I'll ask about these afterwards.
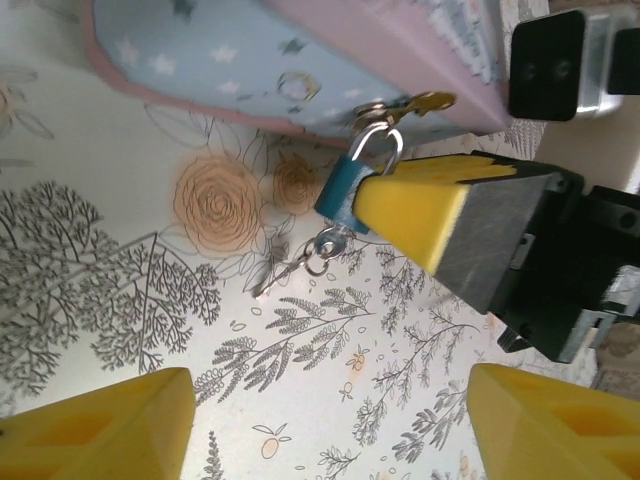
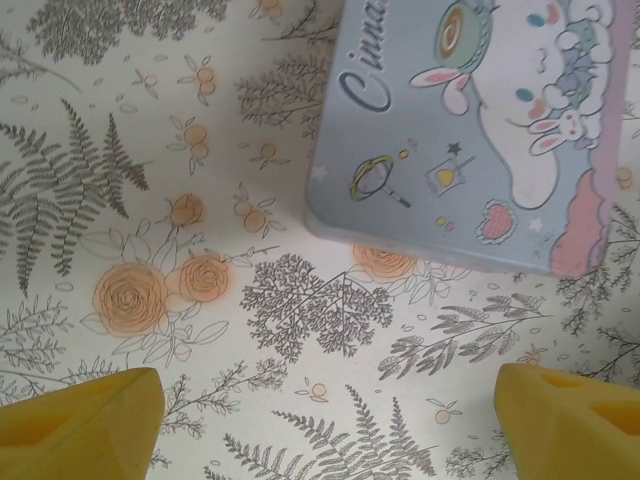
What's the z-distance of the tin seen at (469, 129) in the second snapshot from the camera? ~15.9 cm
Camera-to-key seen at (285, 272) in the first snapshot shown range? ~17.7 cm
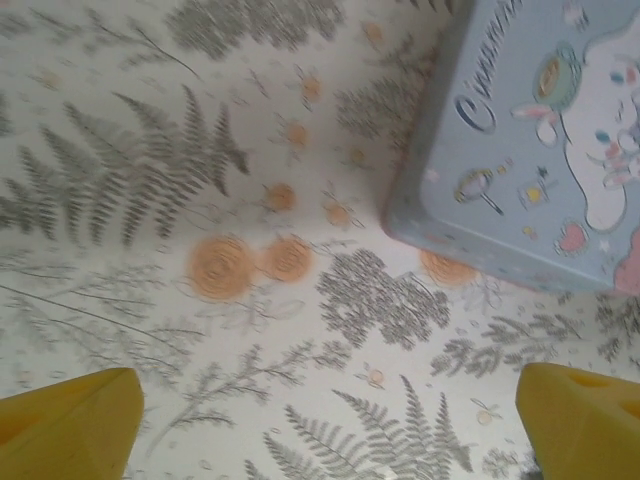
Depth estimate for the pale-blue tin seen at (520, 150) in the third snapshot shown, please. ~18.7 cm
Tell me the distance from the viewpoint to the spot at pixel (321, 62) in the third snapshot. ~26.5 cm
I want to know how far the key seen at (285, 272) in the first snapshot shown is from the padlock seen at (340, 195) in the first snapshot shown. ~5.2 cm
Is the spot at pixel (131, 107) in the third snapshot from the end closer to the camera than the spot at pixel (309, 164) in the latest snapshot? yes
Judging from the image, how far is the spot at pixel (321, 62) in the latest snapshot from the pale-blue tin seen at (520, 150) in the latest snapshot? ~14.6 cm
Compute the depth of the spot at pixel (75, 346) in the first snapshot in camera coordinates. ~11.7 cm
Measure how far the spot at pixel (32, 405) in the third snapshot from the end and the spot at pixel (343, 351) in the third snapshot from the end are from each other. ~13.0 cm
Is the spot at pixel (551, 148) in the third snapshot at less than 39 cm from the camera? yes
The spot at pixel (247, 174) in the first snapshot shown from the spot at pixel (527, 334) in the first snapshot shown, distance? ~13.2 cm
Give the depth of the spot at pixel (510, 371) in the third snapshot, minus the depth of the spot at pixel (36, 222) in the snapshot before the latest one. 3.4 cm
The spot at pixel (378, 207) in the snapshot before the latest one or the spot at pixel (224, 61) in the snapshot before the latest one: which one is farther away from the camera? the spot at pixel (224, 61) in the snapshot before the latest one
